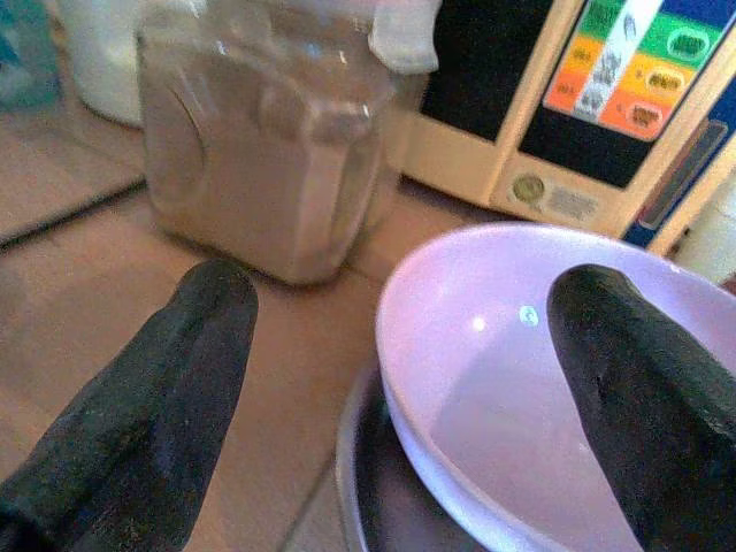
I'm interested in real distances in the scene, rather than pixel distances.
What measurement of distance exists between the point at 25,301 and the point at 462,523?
0.203m

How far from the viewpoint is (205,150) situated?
0.204m

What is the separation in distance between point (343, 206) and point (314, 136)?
0.124 ft

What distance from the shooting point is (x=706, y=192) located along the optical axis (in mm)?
270

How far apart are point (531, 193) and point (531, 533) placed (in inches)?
9.36

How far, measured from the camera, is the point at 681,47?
9.27 inches

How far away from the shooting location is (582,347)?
88 millimetres

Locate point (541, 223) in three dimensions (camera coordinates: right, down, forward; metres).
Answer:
(0.116, -0.036, 0.314)

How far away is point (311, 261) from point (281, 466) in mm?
93

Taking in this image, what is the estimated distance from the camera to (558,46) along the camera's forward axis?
0.253 m

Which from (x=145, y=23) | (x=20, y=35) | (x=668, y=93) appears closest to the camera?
(x=145, y=23)

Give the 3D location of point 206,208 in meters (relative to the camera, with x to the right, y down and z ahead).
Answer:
(-0.080, -0.033, 0.223)

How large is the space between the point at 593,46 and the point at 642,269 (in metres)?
0.134

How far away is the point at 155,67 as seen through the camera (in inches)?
7.36

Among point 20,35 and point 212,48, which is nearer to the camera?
point 212,48

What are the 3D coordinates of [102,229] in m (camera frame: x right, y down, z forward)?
(-0.145, -0.025, 0.247)

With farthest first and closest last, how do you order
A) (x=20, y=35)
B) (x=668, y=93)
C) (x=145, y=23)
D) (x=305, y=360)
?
(x=20, y=35)
(x=668, y=93)
(x=305, y=360)
(x=145, y=23)

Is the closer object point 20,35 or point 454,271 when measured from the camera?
point 454,271

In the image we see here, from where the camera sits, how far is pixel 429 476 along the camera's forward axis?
12.5 cm

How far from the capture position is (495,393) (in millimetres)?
197

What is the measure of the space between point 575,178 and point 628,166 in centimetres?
3.0

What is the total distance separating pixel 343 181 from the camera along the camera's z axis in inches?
7.95

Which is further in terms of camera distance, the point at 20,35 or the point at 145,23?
the point at 20,35
